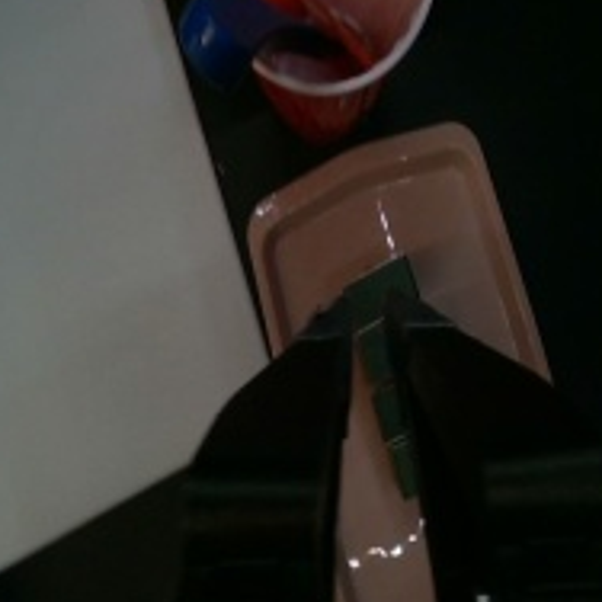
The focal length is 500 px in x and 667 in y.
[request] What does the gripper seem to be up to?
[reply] It seems to be picking up or placing dark green pieces at the tray.
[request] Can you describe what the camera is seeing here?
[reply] A dark gripper reaches over a shiny, pinkish-tan tray, with a row of dark green pieces between its fingers. A red cup with a white rim and something blue sit at the top, and a large, flat white surface fills the left side. The background is nearly black.
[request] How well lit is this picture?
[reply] It's quite dark and a bit blurry, with only a few bright glints of reflected light.
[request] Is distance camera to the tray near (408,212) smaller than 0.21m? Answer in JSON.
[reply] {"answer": false}
